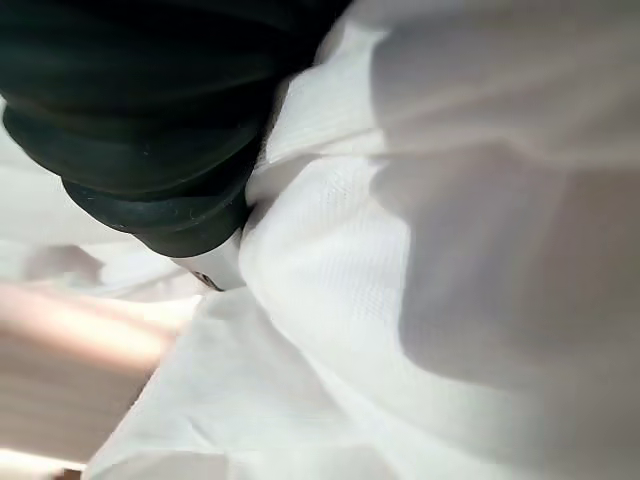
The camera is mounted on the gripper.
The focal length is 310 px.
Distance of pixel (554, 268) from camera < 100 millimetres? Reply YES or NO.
YES
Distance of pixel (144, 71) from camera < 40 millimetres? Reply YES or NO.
NO
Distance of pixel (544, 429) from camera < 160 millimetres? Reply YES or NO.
YES
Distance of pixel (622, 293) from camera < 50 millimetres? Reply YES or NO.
NO
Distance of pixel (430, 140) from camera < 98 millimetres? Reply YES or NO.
YES
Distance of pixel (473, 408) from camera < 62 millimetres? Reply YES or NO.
NO
